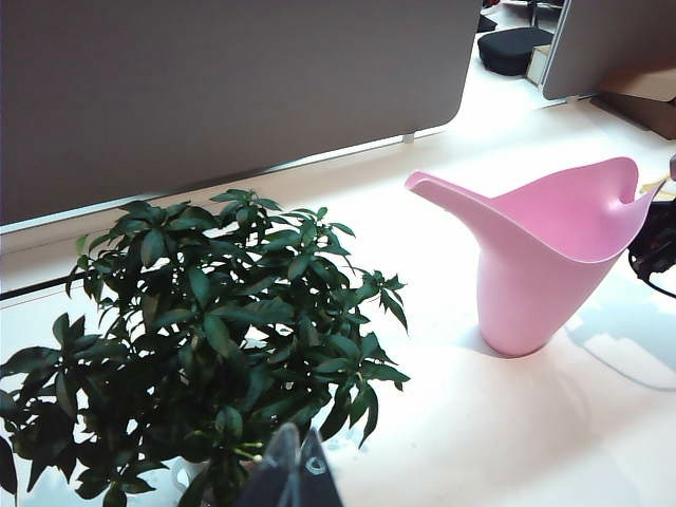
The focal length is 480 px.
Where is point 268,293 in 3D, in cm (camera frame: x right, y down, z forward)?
(-4.8, 2.3, 29.1)

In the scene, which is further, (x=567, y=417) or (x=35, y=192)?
(x=35, y=192)

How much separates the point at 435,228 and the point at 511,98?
0.494 metres

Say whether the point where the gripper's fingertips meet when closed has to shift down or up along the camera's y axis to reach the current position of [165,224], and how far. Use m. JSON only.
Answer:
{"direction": "up", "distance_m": 0.055}

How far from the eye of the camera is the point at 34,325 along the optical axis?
24.01 inches

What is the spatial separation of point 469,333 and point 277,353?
392mm

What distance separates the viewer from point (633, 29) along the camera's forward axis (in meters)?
0.947

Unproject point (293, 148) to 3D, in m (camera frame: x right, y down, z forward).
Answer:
(-0.093, -0.183, 0.824)

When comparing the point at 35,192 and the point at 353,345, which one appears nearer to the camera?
the point at 353,345

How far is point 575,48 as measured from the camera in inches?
36.82

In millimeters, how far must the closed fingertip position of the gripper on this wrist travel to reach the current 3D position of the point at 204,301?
161

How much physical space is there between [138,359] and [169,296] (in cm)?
5.5

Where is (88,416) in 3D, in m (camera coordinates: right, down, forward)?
(-0.157, 0.098, 0.292)

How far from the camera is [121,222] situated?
0.268 m

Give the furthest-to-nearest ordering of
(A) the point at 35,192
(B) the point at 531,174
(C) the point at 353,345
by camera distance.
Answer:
(B) the point at 531,174 > (A) the point at 35,192 > (C) the point at 353,345

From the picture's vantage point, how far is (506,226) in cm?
40.1

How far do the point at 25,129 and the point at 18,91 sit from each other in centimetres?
5.3

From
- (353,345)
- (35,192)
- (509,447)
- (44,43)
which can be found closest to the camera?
(353,345)

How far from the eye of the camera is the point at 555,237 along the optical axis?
0.508m

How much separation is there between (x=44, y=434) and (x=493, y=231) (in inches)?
13.89

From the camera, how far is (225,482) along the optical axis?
0.665 ft

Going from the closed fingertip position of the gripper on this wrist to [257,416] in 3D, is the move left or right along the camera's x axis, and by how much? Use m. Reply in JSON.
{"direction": "left", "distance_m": 0.035}

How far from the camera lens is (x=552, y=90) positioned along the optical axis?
998 millimetres

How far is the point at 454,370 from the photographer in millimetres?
572

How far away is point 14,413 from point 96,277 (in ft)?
0.362

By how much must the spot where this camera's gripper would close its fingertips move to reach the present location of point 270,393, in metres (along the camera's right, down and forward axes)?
(-0.032, 0.037, 0.163)

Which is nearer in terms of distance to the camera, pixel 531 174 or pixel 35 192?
pixel 35 192
